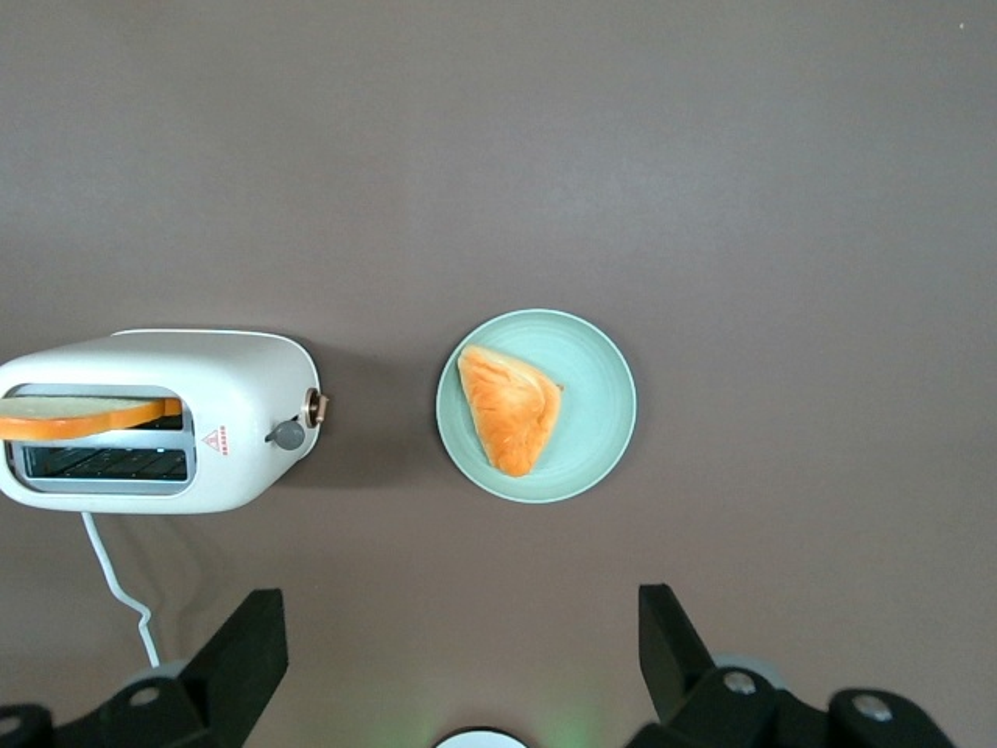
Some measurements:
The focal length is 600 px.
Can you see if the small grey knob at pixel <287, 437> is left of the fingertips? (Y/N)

Y

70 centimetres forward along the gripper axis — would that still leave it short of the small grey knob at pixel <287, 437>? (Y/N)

N

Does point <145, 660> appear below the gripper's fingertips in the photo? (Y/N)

Y

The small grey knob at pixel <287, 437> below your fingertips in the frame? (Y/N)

N

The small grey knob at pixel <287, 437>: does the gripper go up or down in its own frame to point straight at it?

down

